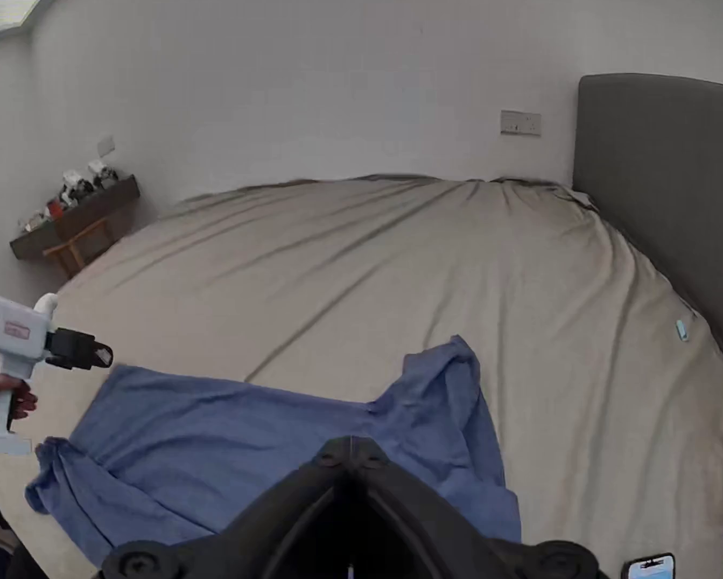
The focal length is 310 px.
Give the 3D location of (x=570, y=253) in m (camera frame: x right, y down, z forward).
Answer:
(0.512, -0.098, 0.639)

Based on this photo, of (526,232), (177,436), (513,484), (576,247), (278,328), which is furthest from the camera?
(526,232)

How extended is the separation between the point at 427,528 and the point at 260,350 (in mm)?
440

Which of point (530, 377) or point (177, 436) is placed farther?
point (530, 377)

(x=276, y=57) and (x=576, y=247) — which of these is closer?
(x=576, y=247)

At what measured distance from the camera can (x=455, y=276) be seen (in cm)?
58.6

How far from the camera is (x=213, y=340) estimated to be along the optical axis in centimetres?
48.7

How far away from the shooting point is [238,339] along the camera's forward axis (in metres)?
0.49

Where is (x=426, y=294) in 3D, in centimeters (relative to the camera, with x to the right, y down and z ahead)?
(11.8, 0.7, 54.7)

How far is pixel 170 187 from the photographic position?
1.45 m

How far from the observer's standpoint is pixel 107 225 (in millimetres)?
1319

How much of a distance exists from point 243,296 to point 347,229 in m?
0.35

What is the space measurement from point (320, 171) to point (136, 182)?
1166 mm

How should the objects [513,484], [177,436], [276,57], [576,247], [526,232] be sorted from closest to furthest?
[513,484] → [177,436] → [576,247] → [526,232] → [276,57]

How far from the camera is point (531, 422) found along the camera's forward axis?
31.2 centimetres

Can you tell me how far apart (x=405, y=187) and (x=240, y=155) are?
0.80m

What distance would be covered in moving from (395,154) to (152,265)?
3.318 feet

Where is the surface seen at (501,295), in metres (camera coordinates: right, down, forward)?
(0.257, 0.007, 0.526)

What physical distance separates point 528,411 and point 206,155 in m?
1.62

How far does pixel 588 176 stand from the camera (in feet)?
3.01

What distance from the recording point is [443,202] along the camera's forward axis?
0.95 meters

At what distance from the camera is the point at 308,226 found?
34.01 inches

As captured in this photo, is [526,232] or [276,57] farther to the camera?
[276,57]
